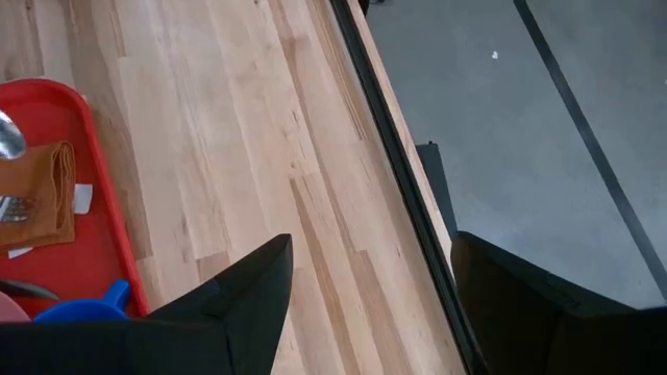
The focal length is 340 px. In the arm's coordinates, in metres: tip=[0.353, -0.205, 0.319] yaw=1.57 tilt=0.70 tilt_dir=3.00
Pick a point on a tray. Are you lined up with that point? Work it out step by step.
Tray: at (77, 267)
Where the gripper would land if it went straight down: (314, 291)
Offset right in the picture ≈ -0.270 m
Offset up in the picture ≈ 0.022 m
Picture right, in the arm's axes = (cos(yaw), sin(yaw)) = (cos(1.57), sin(1.57)) = (0.001, 1.000)
Picture up, in the arm's axes = (-sin(yaw), cos(yaw)) = (-1.000, 0.001)
Move = offset right × picture right + offset up × picture up = -0.270 × (0.001, 1.000) + 0.022 × (-1.000, 0.001) = (-0.022, -0.270) m
Target = tip + move = (0.353, -0.205) + (-0.022, -0.270) = (0.331, -0.475) m
Distance to move = √((-0.022)² + (-0.270)²) = 0.271 m
Lined up (within 0.02 m)? 0.271 ≥ 0.02, so no
